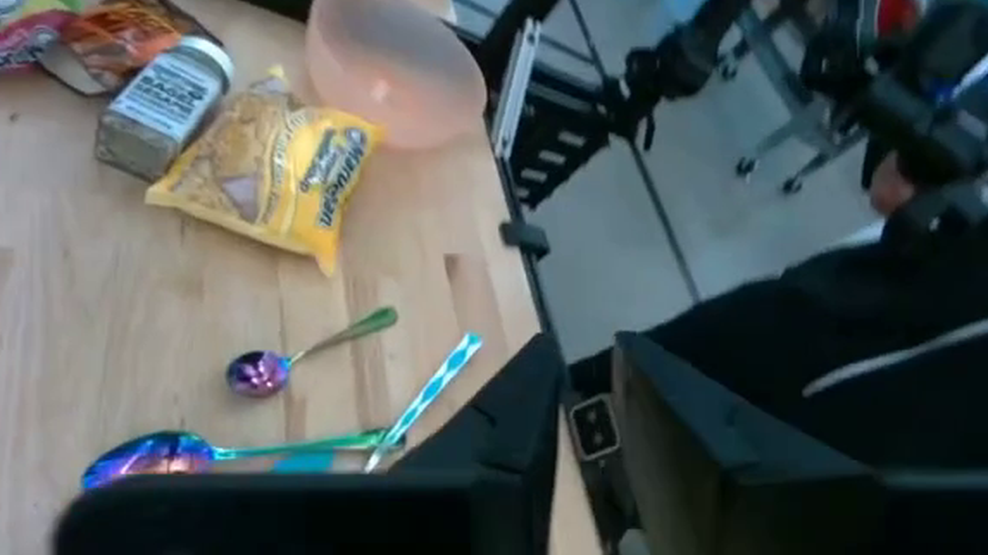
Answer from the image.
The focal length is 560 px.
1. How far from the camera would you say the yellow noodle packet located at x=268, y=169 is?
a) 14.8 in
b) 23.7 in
a
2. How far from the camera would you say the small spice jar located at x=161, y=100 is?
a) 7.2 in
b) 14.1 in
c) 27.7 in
b
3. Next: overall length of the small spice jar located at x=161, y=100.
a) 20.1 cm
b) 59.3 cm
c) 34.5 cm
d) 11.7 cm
d
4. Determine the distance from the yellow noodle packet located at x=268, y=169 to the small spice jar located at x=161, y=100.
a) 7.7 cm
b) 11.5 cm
a
